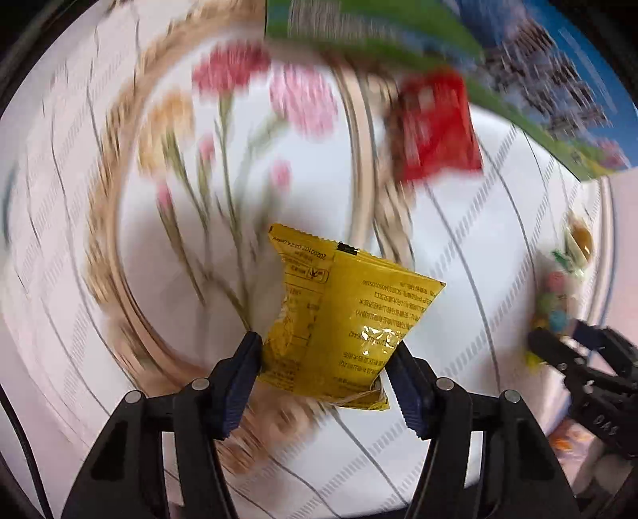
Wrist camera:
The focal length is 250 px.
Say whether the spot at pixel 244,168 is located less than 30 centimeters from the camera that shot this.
Yes.
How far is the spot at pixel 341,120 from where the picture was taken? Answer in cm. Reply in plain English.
Measured from the camera, the spot at pixel 341,120 is 11.2 centimeters away.
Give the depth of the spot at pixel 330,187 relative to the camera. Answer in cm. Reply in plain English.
The spot at pixel 330,187 has a depth from the camera of 11.6 centimeters.
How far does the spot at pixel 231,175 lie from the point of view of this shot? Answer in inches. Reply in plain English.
The estimated depth of the spot at pixel 231,175 from the camera is 4.3 inches.
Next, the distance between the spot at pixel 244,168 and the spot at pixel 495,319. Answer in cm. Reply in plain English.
Taking depth into account, the spot at pixel 244,168 and the spot at pixel 495,319 are 17.3 centimeters apart.
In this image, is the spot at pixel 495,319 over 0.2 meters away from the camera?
No.
